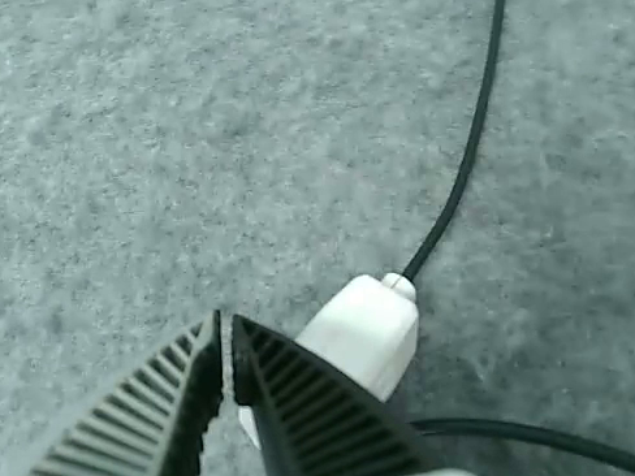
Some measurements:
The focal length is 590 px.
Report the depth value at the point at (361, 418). 9.8 cm
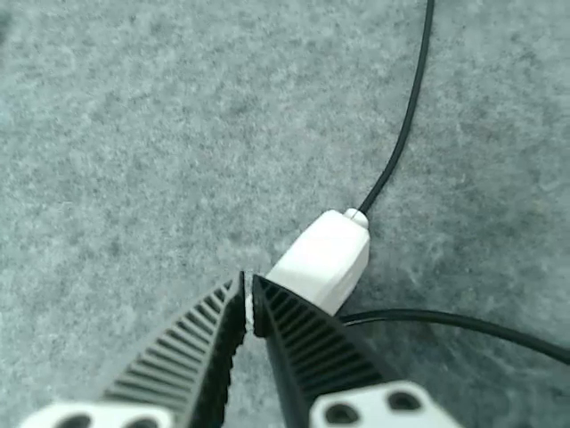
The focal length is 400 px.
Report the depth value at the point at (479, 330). 16.8 cm
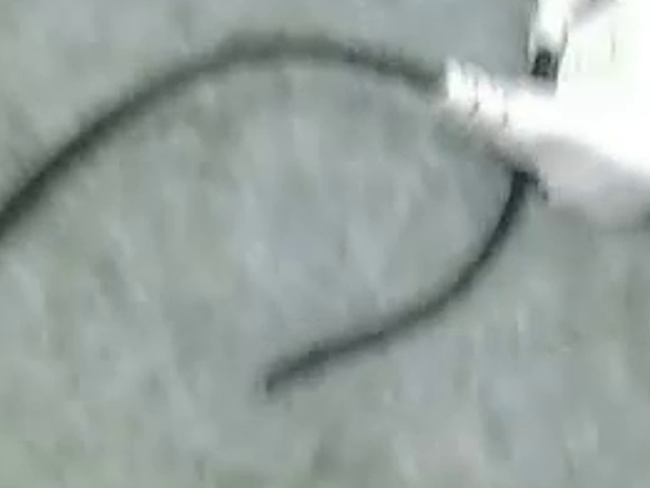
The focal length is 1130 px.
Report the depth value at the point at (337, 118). 23.5 cm
